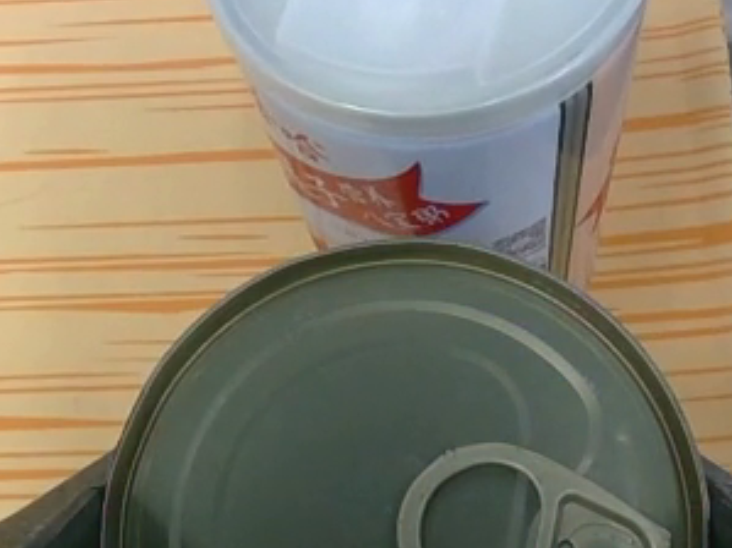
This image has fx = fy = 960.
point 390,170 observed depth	14.2cm
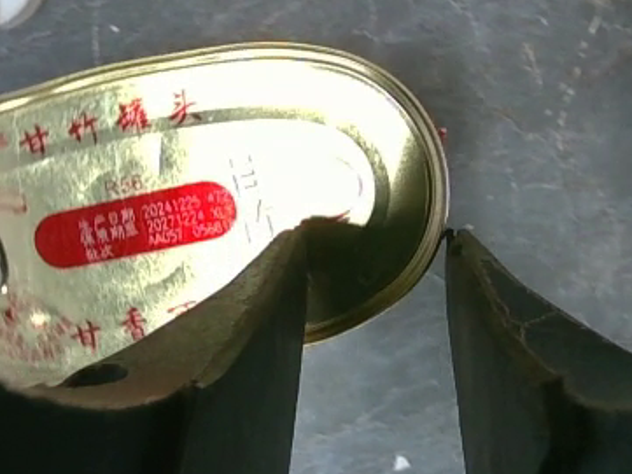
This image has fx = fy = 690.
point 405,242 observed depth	15.0cm
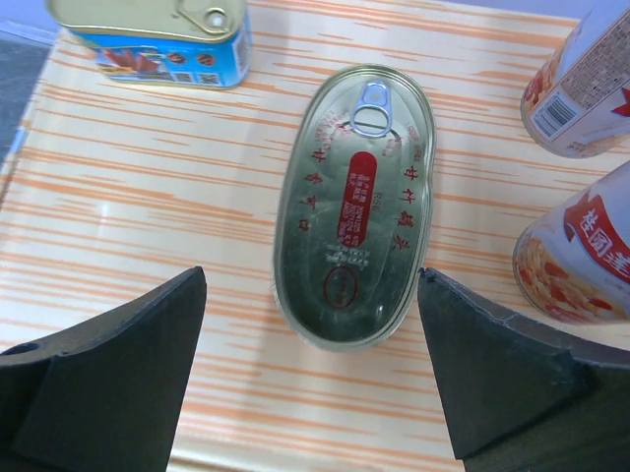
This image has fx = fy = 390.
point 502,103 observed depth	24.5cm
